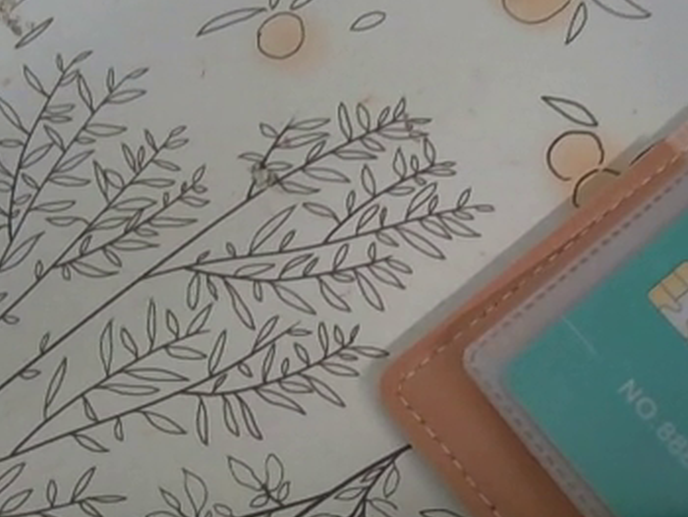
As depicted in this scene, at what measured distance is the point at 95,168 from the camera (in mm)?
128

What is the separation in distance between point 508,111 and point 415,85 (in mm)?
15

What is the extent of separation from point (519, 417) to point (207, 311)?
5.0cm

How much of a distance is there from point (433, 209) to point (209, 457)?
5.1cm

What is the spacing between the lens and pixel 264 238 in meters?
0.123

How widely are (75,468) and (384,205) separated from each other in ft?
0.204

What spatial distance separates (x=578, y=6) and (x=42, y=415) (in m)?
0.108

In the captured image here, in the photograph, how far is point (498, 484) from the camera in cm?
10.6

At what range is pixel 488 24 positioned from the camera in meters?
0.128

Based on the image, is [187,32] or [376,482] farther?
[187,32]

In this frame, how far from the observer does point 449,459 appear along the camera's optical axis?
10.9cm

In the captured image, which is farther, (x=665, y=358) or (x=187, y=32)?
(x=187, y=32)

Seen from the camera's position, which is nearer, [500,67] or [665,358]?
[665,358]

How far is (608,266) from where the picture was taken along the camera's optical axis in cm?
11.0

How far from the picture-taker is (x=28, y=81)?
13.3 cm

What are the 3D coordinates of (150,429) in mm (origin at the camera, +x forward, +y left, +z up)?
(117, 29, -26)

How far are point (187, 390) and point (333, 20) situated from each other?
65 millimetres

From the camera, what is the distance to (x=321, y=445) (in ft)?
0.374

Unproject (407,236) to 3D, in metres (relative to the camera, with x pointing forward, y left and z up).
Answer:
(0.121, -0.010, 0.003)

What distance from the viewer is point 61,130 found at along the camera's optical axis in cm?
13.1

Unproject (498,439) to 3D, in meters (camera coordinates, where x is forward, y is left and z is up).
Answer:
(0.108, -0.022, -0.026)
